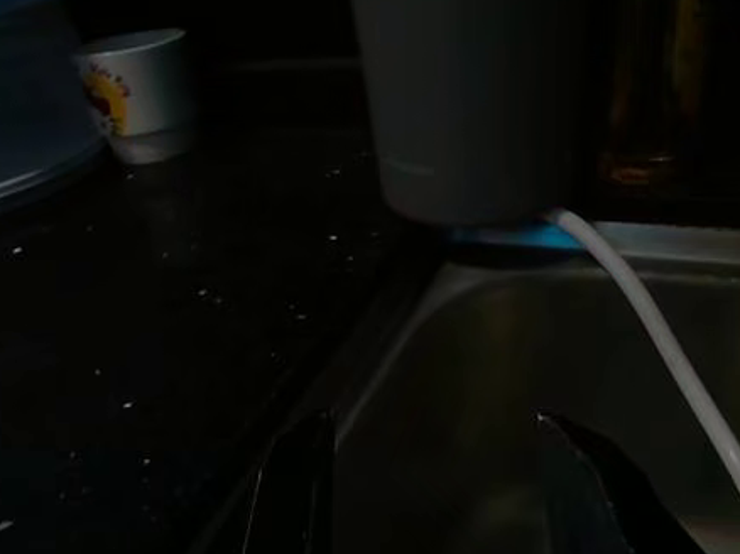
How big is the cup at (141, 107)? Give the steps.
Physical size ≈ 10.4 cm
Edge pixels: (129, 34), (150, 162)
Size in the image = √((150 − 129)² + (162 − 34)²) = 130 px
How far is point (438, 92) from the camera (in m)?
0.325
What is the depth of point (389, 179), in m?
0.382
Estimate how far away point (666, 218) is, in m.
0.369
